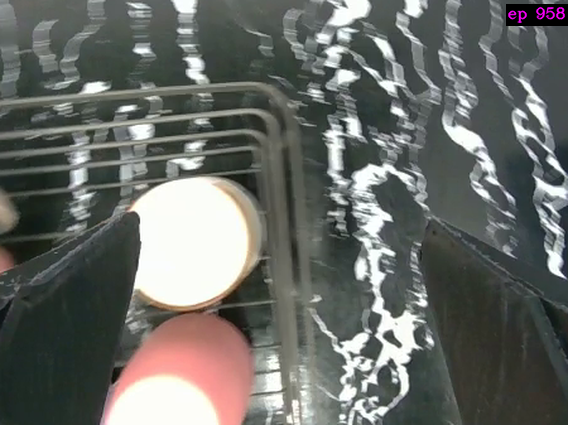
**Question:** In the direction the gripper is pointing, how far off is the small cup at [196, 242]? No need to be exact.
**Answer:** approx. 5 cm

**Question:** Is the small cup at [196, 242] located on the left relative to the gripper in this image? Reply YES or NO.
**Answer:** YES

